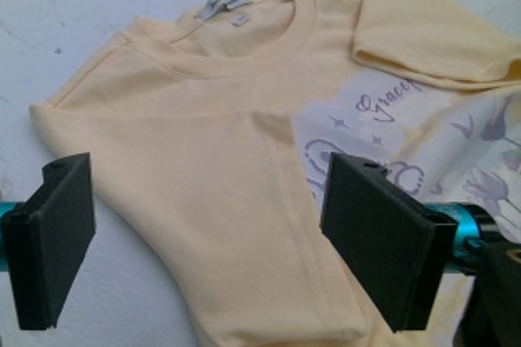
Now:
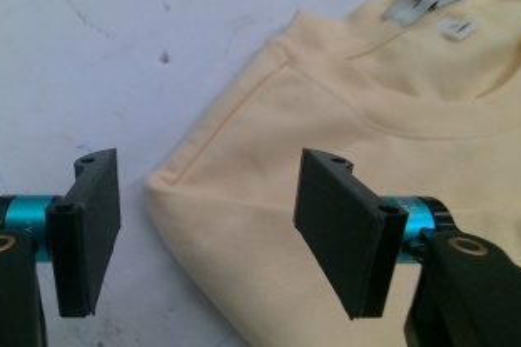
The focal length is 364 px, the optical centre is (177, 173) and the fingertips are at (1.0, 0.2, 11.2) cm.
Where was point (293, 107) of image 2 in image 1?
[125, 66]
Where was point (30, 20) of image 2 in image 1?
out of view
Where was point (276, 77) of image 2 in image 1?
[118, 51]
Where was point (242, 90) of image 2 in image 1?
[96, 60]
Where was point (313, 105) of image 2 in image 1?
[137, 64]
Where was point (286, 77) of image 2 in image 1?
[123, 51]
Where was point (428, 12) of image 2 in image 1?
[223, 12]
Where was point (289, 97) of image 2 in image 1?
[123, 60]
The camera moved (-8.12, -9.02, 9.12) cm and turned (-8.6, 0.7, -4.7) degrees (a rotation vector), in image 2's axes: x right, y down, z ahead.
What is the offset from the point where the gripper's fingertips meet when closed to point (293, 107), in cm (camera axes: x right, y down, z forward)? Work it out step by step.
Same point in image 1: (125, 66)
Lens distortion: small
Corrected for the turn = (125, 66) rotated by (8.6, -0.7, 4.7) degrees = (129, -1)
Parallax in x = 129 − 293 = -164 px
Pixels from centre = 129 − 177 = -48 px
Depth = (focal length × move right − pixels from centre × move ahead) / parallax = (364 × (-8.12) − (-48) × 9.12) / (-164) = (-2955.68 − (-437.76)) / (-164) = -2517.92 / (-164) = 15.4 cm
Right of the camera = (x − centre x) × depth / focal length = (293 − 177) × 15.4 / 364 = 4.9 cm
Down from the camera = (y − centre y) × depth / focal length = (107 − 173) × 15.4 / 364 = -2.8 cm
From the fingertips = (right, down, depth) − fingertips = (4.9, -2.8, 15.4) − (1.0, 0.2, 11.2) = (3.9, -3.0, 4.2) cm
If I closed now, would that point be between the fingertips? no
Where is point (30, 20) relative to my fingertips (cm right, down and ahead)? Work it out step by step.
Same point in image 1: out of view, so can't triangulate
Estimated depth ≈ 17.6 cm
Right of the camera = (x − centre x) × depth / focal length = (30 − 177) × 17.6 / 364 = -7.1 cm
Down from the camera = (y − centre y) × depth / focal length = (20 − 173) × 17.6 / 364 = -7.4 cm
From the fingertips = (right, down, depth) − fingertips = (-7.1, -7.4, 17.6) − (1.0, 0.2, 11.2) = (-8.1, -7.6, 6.4) cm
If I closed now, would that point be between the fingertips? no
